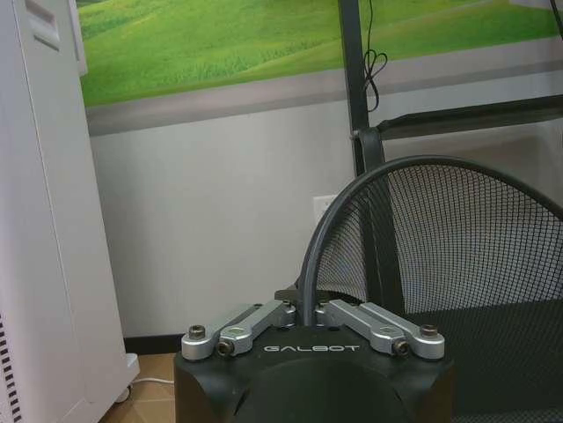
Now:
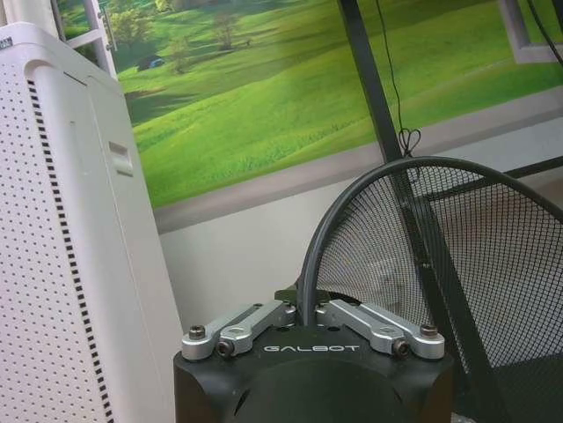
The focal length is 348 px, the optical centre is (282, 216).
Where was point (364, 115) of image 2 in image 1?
[336, 36]
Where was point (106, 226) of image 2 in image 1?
[11, 94]
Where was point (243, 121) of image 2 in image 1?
[205, 20]
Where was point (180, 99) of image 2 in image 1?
out of view
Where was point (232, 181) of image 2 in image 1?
[186, 88]
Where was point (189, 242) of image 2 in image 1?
[132, 148]
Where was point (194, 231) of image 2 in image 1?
[139, 136]
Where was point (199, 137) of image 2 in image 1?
[155, 31]
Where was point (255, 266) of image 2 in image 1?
[199, 183]
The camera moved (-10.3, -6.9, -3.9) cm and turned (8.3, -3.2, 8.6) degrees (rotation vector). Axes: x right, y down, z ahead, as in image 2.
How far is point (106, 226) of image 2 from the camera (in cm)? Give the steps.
Match in image 1: (11, 94)
Lens distortion: small
Corrected for the turn = (11, 94) rotated by (-8.3, 3.2, -8.6) degrees = (38, 189)
Shift in x = 38 - 106 = -68 px
Pixels from centre = 38 - 282 = -244 px
Depth = (focal length * move right - pixels from centre * move ahead) / shift = (348 * (-10.3) - (-244) * (-3.9)) / (-68) = (-3584.4 - 951.6) / (-68) = -4536 / (-68) = 66.7 cm
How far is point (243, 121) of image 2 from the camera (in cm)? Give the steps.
Match in image 1: (205, 20)
Lens distortion: small
Corrected for the turn = (205, 20) rotated by (-8.3, 3.2, -8.6) degrees = (207, 94)
Shift in x = 207 - 243 = -36 px
Pixels from centre = 207 - 282 = -75 px
Depth = (focal length * move right - pixels from centre * move ahead) / shift = (348 * (-10.3) - (-75) * (-3.9)) / (-36) = (-3584.4 - 292.5) / (-36) = -3876.9 / (-36) = 107.7 cm
